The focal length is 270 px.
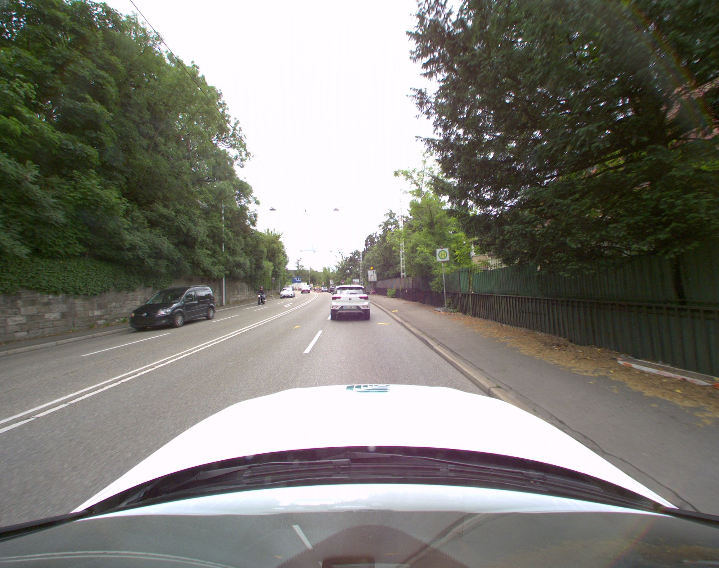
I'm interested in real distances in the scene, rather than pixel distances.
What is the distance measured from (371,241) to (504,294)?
66.3 meters

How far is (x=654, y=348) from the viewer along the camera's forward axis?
415cm

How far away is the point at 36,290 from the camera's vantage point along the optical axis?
982 centimetres

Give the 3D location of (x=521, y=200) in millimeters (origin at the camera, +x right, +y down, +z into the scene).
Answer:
(2619, -1343, 4478)

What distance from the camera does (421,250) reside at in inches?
590

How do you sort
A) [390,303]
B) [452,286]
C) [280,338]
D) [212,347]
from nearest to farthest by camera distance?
1. [212,347]
2. [280,338]
3. [452,286]
4. [390,303]

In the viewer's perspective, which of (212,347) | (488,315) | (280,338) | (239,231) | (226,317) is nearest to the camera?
(212,347)

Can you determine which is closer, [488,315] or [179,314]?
[488,315]

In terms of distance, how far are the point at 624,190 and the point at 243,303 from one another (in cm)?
2785

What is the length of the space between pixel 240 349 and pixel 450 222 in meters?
8.09

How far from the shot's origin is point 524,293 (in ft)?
24.1

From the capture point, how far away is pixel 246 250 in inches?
1108

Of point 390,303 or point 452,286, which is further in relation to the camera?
point 390,303

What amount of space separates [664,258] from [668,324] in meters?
0.97

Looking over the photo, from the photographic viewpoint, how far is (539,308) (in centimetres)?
669

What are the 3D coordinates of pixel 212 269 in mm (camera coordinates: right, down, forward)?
(-11095, -939, 19658)

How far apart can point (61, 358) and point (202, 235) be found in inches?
513

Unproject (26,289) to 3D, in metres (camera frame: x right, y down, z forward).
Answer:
(-11.97, 0.24, 9.53)

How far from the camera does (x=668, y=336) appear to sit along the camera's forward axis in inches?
156

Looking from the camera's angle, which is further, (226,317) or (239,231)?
(239,231)

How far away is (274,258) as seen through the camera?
43.6m

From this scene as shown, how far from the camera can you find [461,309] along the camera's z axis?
38.1 feet

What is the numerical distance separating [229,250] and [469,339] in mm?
24112
